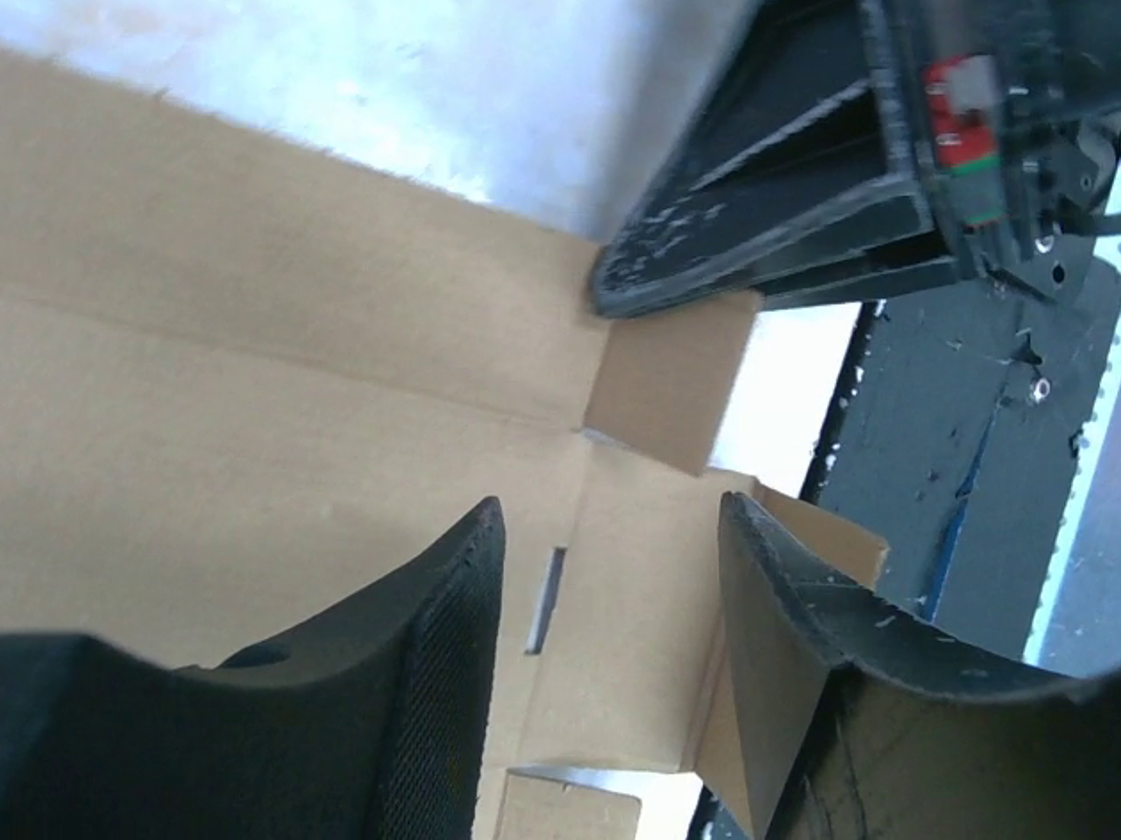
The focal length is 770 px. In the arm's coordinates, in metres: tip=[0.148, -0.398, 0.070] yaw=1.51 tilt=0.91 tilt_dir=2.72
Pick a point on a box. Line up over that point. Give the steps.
Box: at (223, 351)
Where the gripper would land: (522, 479)
Offset right in the image ≈ -0.070 m
Offset up in the image ≈ 0.032 m
Image right, in the arm's axes = (cos(yaw), sin(yaw)) = (cos(1.51), sin(1.51)) = (0.061, 0.998)
Image up, in the arm's axes = (-sin(yaw), cos(yaw)) = (-0.998, 0.061)
Move = offset right × image right + offset up × image up = -0.070 × (0.061, 0.998) + 0.032 × (-0.998, 0.061) = (-0.036, -0.068) m
Goal = tip + move = (0.148, -0.398) + (-0.036, -0.068) = (0.112, -0.466) m
Distance to move = √((-0.036)² + (-0.068)²) = 0.077 m
Lined up already (within 0.02 m)? 0.077 ≥ 0.02, so no
